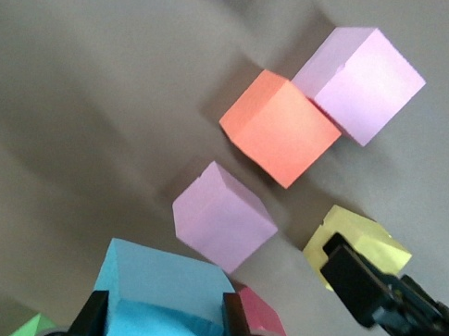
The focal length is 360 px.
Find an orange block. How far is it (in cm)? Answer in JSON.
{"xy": [272, 123], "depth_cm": 26.4}
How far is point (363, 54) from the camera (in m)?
0.249
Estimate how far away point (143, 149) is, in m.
0.327
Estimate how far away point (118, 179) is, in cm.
33.7
